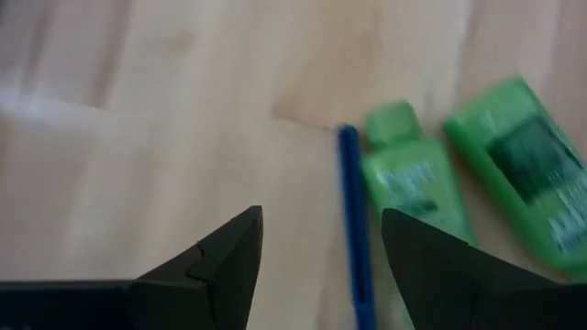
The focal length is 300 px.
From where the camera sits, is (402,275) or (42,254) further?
(42,254)

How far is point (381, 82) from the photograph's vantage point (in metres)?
0.15

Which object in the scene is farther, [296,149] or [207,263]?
[296,149]

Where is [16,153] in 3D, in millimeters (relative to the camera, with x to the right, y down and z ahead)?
(-147, -8, 154)

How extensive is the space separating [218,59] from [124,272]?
0.12 meters

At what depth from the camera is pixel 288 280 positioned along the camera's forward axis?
0.477 ft

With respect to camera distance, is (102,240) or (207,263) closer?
(207,263)

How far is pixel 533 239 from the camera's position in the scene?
123 mm

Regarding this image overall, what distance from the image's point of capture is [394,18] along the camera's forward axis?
0.16 metres

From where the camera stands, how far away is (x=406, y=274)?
87 millimetres

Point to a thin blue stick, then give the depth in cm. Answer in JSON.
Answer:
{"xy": [353, 229], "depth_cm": 14.2}

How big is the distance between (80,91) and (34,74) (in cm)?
2.7

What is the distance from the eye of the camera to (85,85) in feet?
0.52

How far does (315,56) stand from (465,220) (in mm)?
106

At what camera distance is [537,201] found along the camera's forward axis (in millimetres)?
120

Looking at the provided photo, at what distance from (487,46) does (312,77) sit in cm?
9.3

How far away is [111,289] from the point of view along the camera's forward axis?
35 millimetres

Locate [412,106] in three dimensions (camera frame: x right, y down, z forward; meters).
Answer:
(0.059, -0.031, 0.152)
